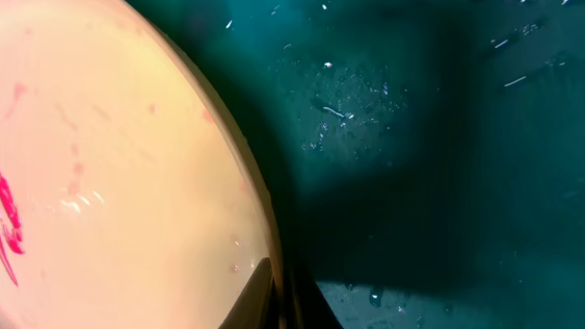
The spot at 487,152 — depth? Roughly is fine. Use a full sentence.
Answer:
In this image, the depth of the spot at 487,152 is roughly 8 centimetres.
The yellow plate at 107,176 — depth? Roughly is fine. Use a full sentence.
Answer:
In this image, the depth of the yellow plate at 107,176 is roughly 11 centimetres.
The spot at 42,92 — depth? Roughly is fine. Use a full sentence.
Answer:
In this image, the depth of the spot at 42,92 is roughly 11 centimetres.
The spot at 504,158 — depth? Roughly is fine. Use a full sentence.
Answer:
In this image, the depth of the spot at 504,158 is roughly 8 centimetres.
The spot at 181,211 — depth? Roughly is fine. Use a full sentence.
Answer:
In this image, the depth of the spot at 181,211 is roughly 10 centimetres.
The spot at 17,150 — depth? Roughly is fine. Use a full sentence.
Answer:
In this image, the depth of the spot at 17,150 is roughly 12 centimetres.
